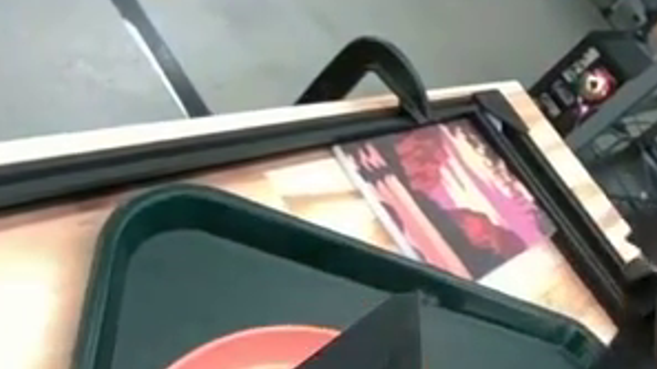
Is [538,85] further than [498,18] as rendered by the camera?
No

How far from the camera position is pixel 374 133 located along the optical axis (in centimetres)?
63.1

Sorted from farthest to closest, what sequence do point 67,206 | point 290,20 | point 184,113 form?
point 290,20
point 184,113
point 67,206

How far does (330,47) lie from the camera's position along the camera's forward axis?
2.40 metres

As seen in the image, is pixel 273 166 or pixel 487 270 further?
pixel 487 270

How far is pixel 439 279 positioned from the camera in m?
0.54

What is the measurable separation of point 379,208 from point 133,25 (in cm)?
149.0

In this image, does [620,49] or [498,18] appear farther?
[498,18]

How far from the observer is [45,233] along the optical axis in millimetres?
410

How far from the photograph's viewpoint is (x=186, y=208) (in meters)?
0.46

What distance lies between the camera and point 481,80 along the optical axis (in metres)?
2.92

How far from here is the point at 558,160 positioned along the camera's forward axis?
82.5cm

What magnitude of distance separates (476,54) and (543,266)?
8.288ft

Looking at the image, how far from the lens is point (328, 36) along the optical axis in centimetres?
243.3

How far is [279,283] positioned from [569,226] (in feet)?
1.25

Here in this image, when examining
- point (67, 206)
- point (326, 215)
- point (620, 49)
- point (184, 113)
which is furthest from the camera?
point (620, 49)

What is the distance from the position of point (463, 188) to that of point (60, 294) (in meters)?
0.38

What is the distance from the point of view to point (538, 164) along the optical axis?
2.515 ft

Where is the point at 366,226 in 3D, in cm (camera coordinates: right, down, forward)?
(3.1, 3.2, 55.7)

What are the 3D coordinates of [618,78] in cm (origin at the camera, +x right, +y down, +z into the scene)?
(109.2, -40.5, 256.9)

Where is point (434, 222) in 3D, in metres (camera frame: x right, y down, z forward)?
(0.092, 0.032, 0.606)

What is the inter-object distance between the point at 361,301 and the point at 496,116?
1.149ft

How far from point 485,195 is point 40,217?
0.40 meters
